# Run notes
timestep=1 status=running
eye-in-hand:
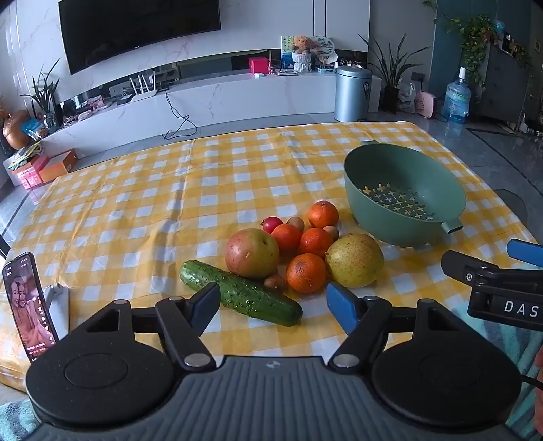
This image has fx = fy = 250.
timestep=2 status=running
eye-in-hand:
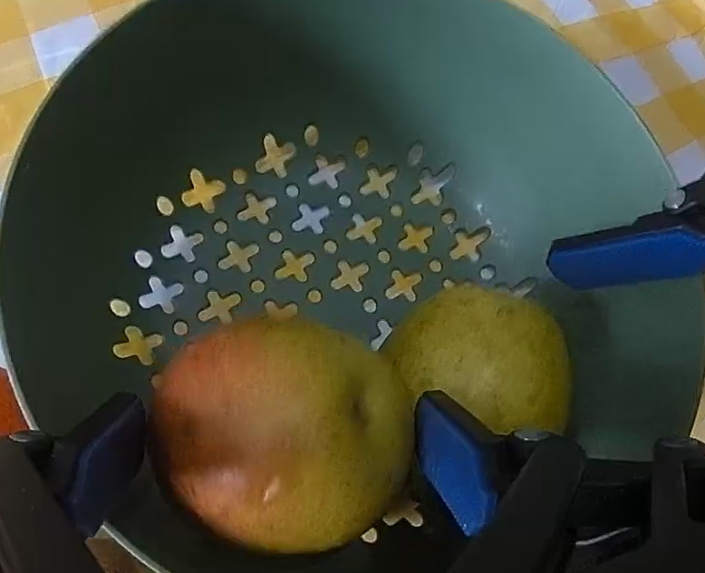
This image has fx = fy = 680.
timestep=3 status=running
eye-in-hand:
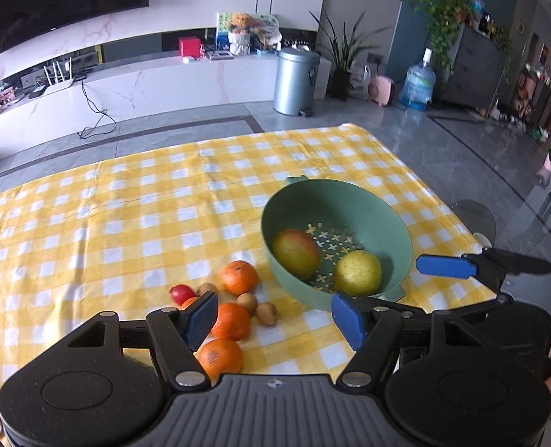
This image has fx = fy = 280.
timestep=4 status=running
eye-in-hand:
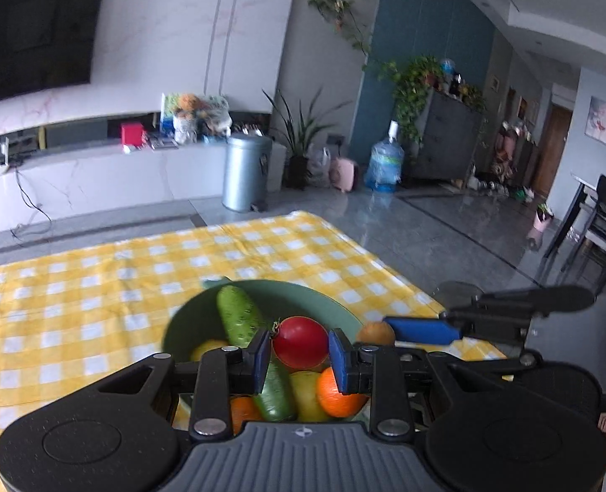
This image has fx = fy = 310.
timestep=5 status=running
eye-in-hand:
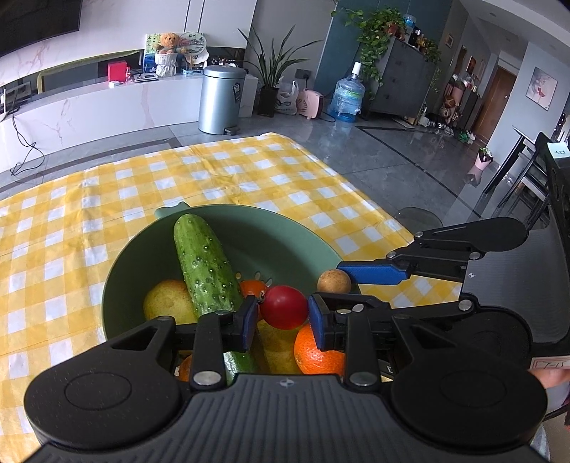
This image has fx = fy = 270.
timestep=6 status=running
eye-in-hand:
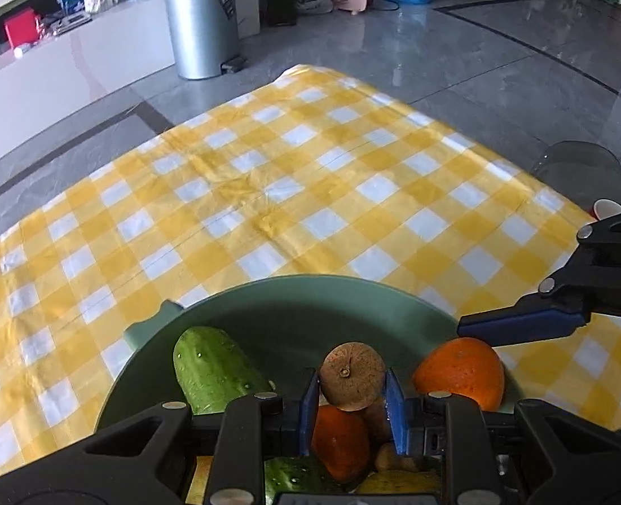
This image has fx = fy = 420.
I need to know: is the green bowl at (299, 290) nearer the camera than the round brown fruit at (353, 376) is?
No.
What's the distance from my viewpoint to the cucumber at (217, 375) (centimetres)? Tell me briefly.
Roughly 16 centimeters.
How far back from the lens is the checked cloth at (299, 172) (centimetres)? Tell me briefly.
38 centimeters.
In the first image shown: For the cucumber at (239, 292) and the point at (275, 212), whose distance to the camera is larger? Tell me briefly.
The point at (275, 212).
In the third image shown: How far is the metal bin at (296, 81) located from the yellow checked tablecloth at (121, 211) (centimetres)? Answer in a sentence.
I'd say 141 centimeters.
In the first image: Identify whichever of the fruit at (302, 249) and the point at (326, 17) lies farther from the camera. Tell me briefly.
The point at (326, 17), I'd say.
